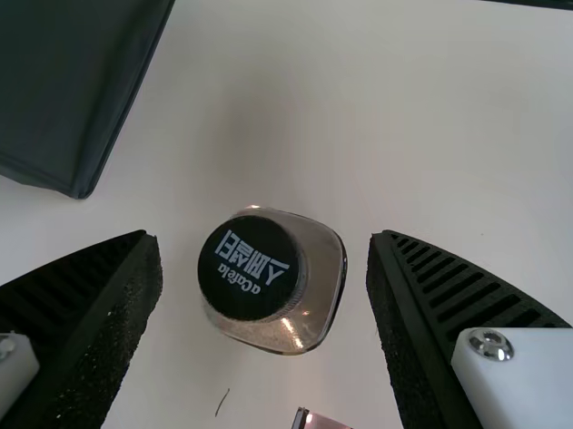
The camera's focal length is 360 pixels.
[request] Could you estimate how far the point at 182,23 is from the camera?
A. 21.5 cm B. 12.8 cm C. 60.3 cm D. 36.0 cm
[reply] D. 36.0 cm
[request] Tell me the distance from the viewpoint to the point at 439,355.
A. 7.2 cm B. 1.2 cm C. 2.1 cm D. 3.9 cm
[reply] A. 7.2 cm
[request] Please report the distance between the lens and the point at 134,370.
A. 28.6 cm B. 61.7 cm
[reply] A. 28.6 cm
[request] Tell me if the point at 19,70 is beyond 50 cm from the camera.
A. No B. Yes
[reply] A. No
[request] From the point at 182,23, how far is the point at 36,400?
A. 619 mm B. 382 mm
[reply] B. 382 mm
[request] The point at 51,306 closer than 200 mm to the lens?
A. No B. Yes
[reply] B. Yes
